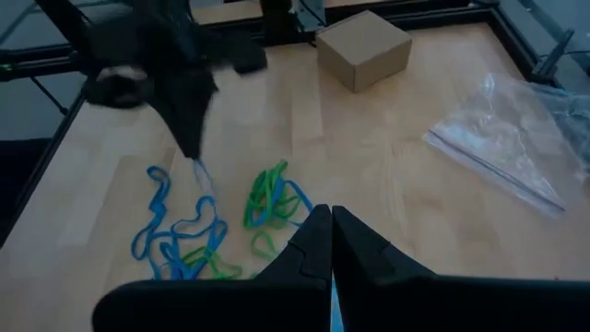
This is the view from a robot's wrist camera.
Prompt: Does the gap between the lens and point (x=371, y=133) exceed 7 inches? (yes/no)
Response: yes

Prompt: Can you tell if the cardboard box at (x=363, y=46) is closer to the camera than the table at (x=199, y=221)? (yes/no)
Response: no

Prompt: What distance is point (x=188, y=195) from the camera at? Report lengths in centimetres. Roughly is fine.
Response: 39 centimetres

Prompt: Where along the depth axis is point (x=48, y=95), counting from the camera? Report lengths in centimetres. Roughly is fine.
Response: 56 centimetres

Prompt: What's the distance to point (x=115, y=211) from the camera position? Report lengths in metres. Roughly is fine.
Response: 0.39 metres

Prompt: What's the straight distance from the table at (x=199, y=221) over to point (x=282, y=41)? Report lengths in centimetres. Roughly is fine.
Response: 36 centimetres

